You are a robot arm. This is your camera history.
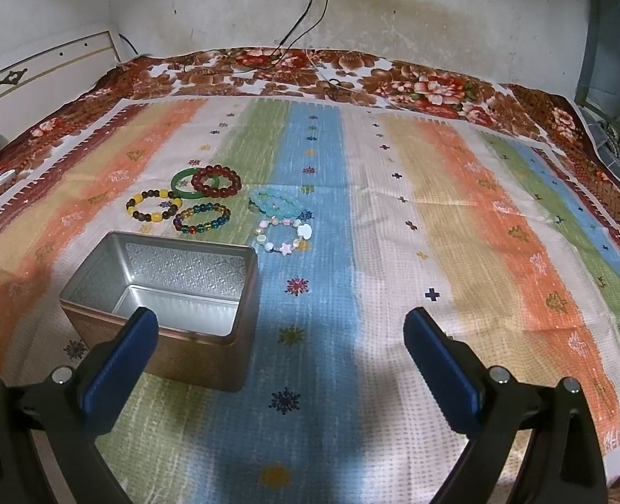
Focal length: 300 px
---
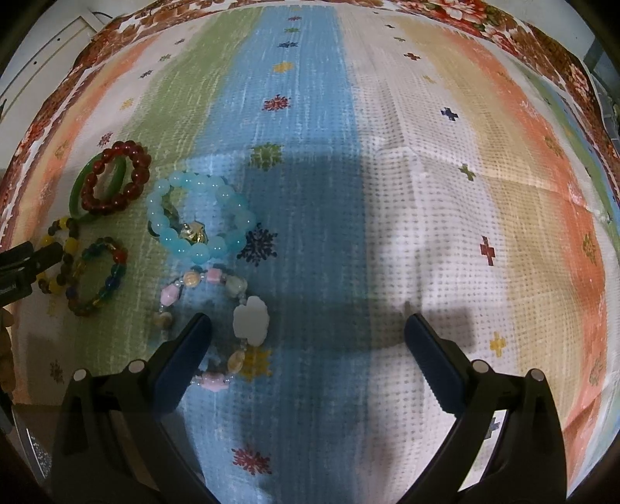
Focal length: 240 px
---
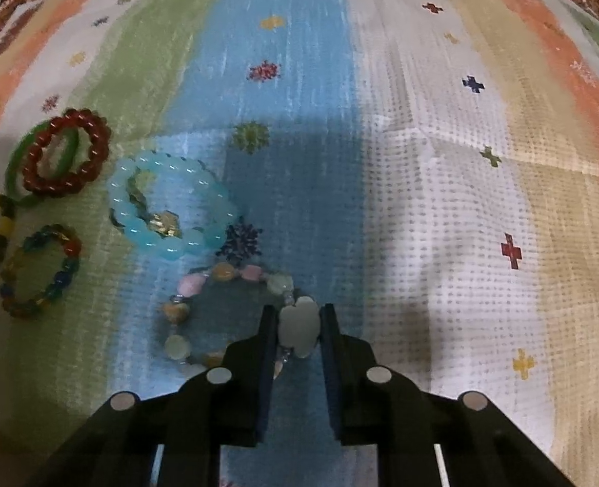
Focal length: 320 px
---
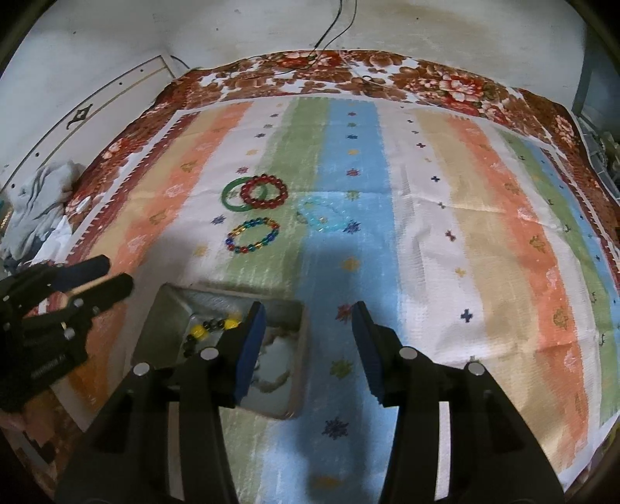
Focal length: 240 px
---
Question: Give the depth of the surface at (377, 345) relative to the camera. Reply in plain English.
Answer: Somewhere near 0.085 m.

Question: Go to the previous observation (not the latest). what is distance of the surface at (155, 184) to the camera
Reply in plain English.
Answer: Roughly 0.156 m from the viewpoint.

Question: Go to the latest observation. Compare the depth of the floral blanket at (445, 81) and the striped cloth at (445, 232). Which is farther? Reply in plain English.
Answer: My answer is the floral blanket.

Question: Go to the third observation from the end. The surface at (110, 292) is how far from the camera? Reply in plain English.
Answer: Close to 0.116 m.

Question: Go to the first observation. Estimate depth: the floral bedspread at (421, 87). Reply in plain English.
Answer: Its depth is about 0.833 m.

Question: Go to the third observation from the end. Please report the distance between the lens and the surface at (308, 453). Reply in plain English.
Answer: 0.086 m from the camera.

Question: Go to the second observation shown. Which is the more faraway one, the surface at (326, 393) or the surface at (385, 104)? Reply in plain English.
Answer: It's the surface at (385, 104).

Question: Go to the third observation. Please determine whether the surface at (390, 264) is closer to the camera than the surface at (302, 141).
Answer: Yes.

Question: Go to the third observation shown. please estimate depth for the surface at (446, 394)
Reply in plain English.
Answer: Depth: 0.116 m.

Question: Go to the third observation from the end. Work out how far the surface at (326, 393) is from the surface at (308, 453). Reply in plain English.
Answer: approx 0.037 m

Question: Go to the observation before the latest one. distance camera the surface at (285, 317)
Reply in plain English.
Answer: It's 0.121 m away.

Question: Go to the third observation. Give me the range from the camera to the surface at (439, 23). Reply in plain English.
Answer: Around 0.202 m.

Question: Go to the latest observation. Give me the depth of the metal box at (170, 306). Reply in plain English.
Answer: It's about 0.205 m away.

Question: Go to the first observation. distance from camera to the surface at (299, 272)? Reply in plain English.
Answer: Roughly 0.309 m from the viewpoint.

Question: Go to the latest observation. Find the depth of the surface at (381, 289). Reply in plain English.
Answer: Estimated at 0.251 m.

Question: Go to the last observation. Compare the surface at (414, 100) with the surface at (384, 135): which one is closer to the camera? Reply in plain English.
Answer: Going with the surface at (384, 135).

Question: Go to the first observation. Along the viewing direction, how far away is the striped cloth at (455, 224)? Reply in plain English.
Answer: About 0.391 m from the camera.

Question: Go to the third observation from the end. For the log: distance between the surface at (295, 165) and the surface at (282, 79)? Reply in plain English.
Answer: About 0.105 m.

